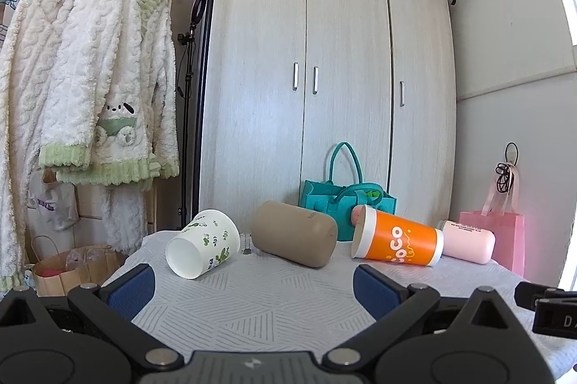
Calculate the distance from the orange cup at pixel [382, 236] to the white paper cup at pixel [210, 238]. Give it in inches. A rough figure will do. roughly 9 inches
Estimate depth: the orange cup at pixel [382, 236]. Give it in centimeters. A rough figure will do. roughly 40 centimeters
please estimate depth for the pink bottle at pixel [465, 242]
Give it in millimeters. roughly 427 millimeters
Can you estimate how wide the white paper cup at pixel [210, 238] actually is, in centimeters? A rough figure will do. roughly 6 centimeters
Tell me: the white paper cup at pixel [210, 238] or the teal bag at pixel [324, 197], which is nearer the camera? the white paper cup
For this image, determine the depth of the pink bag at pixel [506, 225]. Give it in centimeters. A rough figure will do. roughly 72 centimeters
